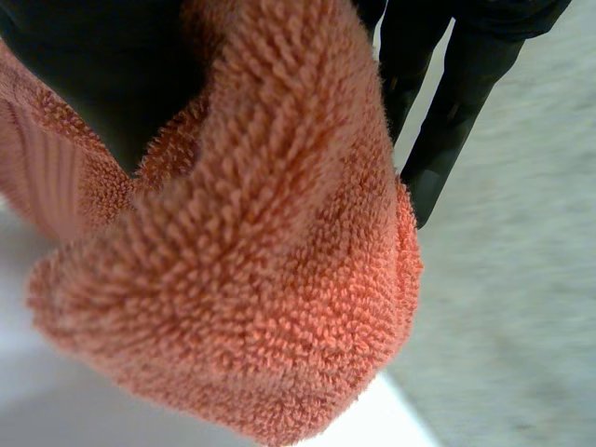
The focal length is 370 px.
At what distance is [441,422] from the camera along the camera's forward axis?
1.652 feet

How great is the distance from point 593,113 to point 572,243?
0.176 metres

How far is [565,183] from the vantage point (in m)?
0.482

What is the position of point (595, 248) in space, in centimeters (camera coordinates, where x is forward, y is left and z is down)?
(46.2, -38.2, 3.5)

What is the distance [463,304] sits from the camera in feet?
1.679

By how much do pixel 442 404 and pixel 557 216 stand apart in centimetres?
29.8

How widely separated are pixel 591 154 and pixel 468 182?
0.493 feet

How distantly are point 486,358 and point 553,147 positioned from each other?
30.1 cm

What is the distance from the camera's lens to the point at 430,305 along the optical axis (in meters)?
0.528

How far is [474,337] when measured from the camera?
50.1 cm

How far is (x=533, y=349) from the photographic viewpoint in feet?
1.554

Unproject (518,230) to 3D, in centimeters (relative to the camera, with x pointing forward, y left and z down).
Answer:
(49.7, -30.5, 1.4)

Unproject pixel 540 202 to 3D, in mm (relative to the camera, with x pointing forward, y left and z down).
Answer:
(491, -331, -24)

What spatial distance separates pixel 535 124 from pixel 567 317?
26.1 cm

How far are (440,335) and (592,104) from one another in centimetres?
37.1

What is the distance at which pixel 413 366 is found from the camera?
0.526 m

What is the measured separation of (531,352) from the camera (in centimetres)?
47.4

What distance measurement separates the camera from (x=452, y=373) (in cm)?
50.6
